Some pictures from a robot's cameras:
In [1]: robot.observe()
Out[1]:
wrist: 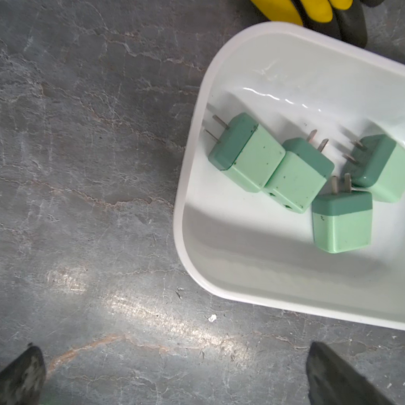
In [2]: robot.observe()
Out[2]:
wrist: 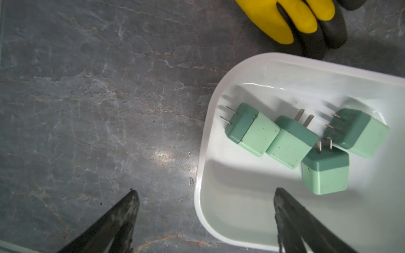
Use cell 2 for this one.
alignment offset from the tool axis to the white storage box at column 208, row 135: 0.4 cm right and 3.0 cm up.
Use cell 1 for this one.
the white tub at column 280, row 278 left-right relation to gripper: Right.
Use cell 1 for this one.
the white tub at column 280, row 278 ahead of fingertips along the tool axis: 11.9 cm.
